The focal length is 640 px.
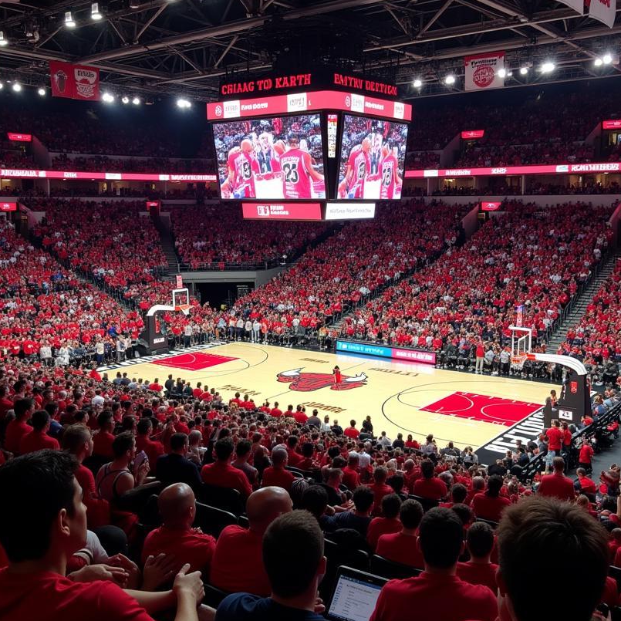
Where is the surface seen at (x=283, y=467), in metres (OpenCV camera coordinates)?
(-0.32, 1.86, 7.70)

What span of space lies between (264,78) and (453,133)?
24.0m

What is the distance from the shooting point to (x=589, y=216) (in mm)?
32550

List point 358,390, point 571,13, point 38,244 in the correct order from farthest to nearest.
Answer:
point 38,244 > point 358,390 > point 571,13

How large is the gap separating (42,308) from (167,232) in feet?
51.8

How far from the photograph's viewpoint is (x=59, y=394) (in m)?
12.7

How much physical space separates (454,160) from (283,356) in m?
19.5

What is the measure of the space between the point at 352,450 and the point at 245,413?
3.96 m

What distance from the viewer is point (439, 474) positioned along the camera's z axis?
1040cm

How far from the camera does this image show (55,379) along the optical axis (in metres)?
16.4

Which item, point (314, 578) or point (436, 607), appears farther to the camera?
point (436, 607)

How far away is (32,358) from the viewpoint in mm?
25576

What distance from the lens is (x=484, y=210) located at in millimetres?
37978

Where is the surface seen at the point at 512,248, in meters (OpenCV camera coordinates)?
(10.34, -3.20, 32.33)

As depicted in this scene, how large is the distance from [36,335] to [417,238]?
20.8m

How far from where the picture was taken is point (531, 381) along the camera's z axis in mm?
23897

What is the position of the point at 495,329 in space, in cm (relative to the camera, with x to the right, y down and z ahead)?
(765, 76, 2629)

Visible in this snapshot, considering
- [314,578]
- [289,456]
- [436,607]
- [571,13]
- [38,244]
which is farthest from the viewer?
[38,244]

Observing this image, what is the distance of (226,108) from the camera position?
20450mm

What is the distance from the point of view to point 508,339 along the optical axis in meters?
25.8

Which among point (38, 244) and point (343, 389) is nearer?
point (343, 389)

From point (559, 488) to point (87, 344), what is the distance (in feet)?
74.2
